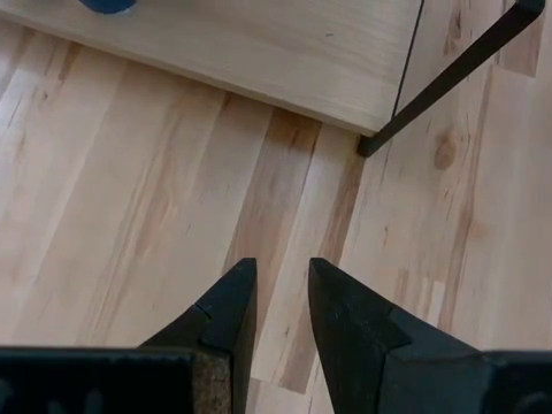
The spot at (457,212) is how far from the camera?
321 mm
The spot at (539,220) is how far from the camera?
328 mm
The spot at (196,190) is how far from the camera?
300 mm
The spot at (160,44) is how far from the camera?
275 mm
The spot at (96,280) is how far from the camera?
277 mm
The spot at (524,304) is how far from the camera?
311 mm
